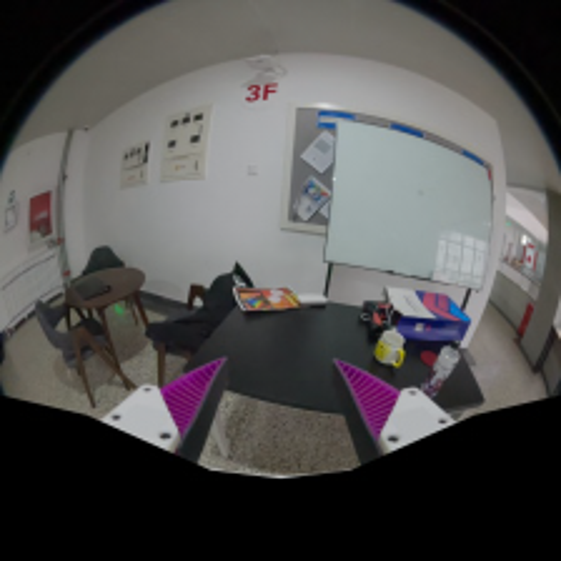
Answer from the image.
Give the depth of the dark table near [301, 339] relative to the camera. In centimeters, please. Digits only.
74
Taking 200 centimetres as the threshold, is the large whiteboard near [401, 201] beyond it from the camera? Write 1 for yes and 0 for no.
0
Could you work out the distance between the large whiteboard near [401, 201] and the pale mottled mat near [276, 432], in centimeters? Digits only.
156
Let me know the depth of the pale mottled mat near [276, 432]. In centimeters, please. Digits only.
110
Determine whether pixel [116, 231] is located at a distance greater than 100 centimetres from the camera. Write 1 for yes and 0 for no.
1
